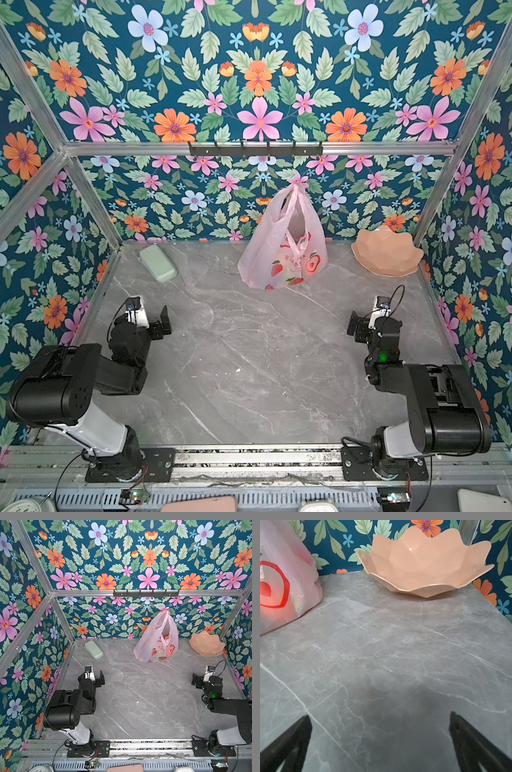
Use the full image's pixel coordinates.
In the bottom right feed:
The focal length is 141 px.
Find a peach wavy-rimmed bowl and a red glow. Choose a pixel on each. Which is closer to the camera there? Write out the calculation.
Peach wavy-rimmed bowl: at (424, 563), depth ≈ 35.3 cm
Red glow: at (271, 603), depth ≈ 23.3 cm
Compare the depths: 23.3 < 35.3
Closer: red glow
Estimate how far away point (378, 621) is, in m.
0.26
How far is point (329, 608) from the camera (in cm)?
29.5
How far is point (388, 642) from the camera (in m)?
0.23
